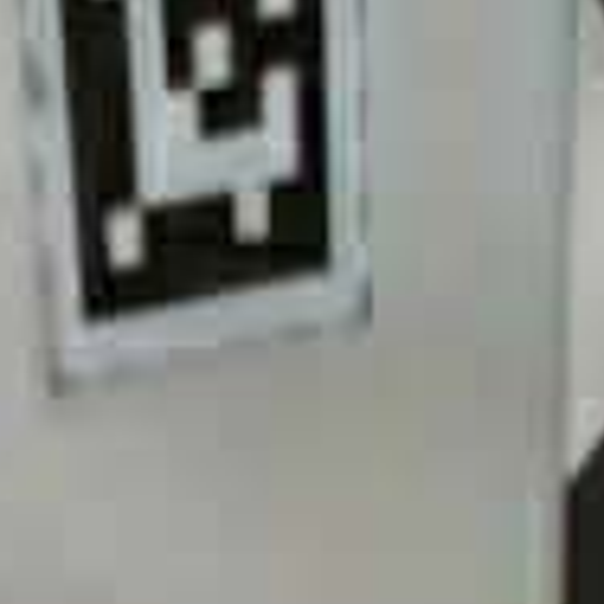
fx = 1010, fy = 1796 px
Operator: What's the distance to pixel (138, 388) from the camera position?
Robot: 7.8cm from the camera.
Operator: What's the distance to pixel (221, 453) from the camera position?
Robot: 8.0cm from the camera.
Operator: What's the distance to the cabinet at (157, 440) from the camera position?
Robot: 7.9cm from the camera.
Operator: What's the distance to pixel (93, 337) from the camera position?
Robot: 7.6cm from the camera.
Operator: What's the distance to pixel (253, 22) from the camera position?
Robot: 7.3cm from the camera.
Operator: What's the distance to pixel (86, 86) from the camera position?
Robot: 7.2cm from the camera.
